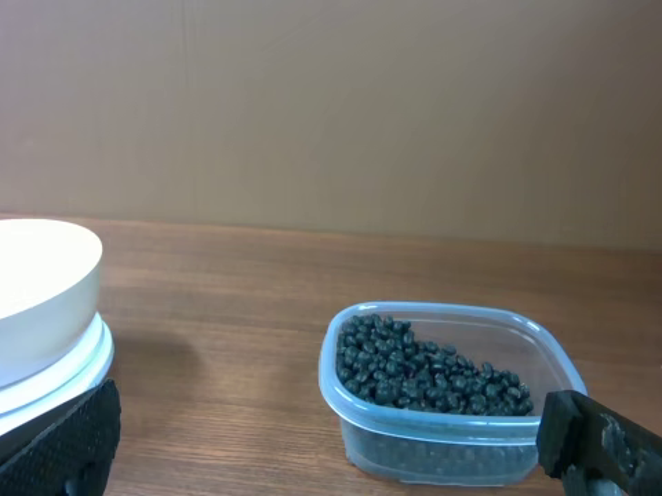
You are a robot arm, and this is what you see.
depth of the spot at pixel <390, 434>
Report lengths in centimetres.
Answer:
It's about 23.9 cm away.
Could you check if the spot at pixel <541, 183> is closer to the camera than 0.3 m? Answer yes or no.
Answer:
no
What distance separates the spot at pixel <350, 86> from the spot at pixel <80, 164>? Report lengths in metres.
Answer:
It's about 0.387 m.
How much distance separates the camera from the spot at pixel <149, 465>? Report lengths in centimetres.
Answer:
Maybe 29.0 cm.
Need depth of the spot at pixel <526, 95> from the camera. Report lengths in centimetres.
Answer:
The camera is 54.2 cm from the spot at pixel <526, 95>.
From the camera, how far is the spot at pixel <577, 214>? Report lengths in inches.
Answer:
23.8 in, roughly.
